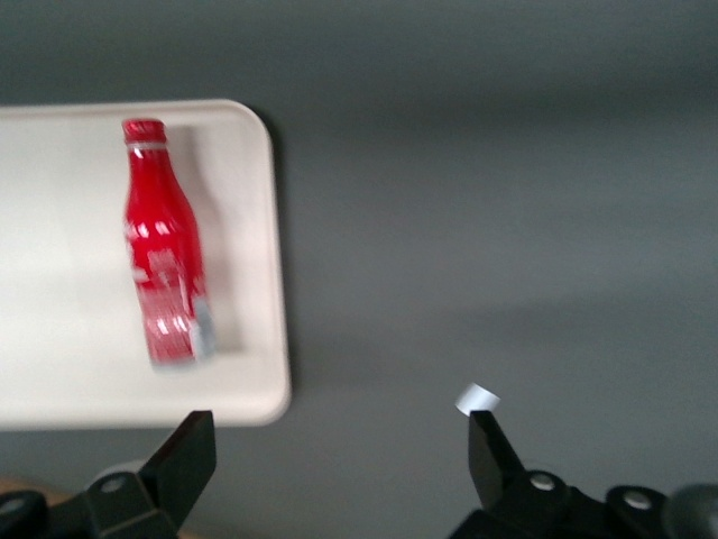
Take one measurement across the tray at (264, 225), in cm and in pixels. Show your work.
Physical span: about 28.4 cm
Opposite edges: (140, 104), (146, 427)
Span in the image = sqrt((146 - 140)^2 + (427 - 104)^2) = 323 px
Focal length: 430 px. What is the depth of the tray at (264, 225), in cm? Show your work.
Depth = focal length * physical span / span in the image = 430 * 28.4 / 323 = 37.8 cm
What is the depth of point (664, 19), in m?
0.326
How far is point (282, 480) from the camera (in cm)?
40.7
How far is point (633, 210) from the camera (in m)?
0.354
